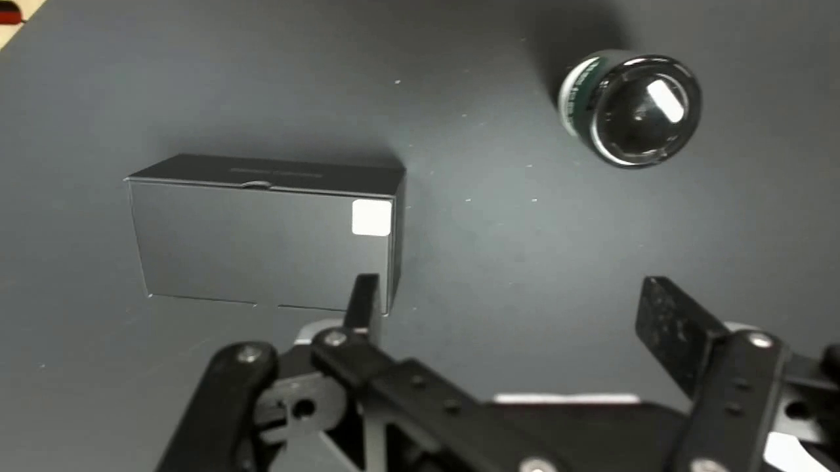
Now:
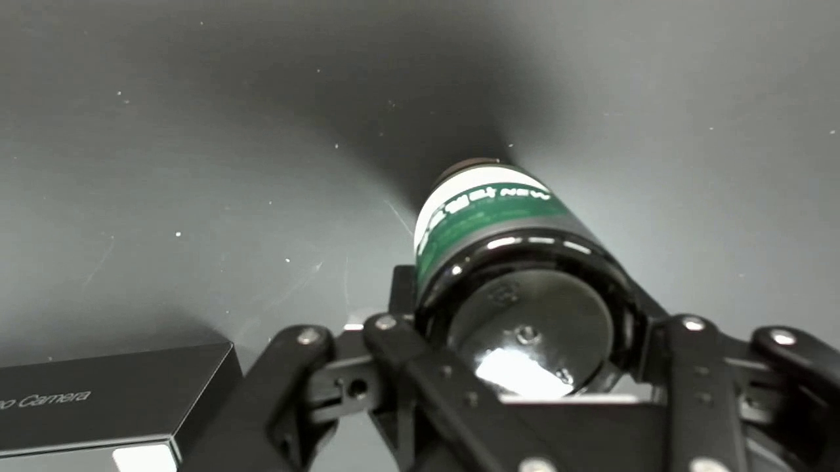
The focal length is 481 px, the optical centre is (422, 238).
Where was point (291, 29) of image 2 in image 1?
out of view
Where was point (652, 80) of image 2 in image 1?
[739, 34]
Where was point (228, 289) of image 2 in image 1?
[416, 129]
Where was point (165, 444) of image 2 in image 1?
[389, 202]
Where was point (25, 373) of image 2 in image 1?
[263, 162]
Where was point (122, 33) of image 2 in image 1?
out of view
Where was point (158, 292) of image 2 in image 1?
[368, 122]
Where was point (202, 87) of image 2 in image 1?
out of view
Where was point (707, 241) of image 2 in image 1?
[747, 156]
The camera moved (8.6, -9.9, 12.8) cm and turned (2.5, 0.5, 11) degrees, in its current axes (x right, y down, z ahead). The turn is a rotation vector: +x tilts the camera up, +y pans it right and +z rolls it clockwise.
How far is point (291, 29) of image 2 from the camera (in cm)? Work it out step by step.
In image 1: out of view, so can't triangulate
Estimated depth ~ 22.5 cm
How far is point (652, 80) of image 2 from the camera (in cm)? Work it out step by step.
In image 1: (739, 34)
Lens distortion: small
Corrected for the turn = (739, 34) rotated by (-2.5, -0.5, -11) degrees = (685, 5)
Shift in y = 5 - 80 = -75 px
Pixels from centre = 5 - 238 = -233 px
Depth = (focal length * move down - pixels from centre * move ahead) / shift = (481 * (-9.9) - (-233) * 12.8) / (-75) = (-4761.9 - (-2982.4)) / (-75) = -1779.5 / (-75) = 23.7 cm
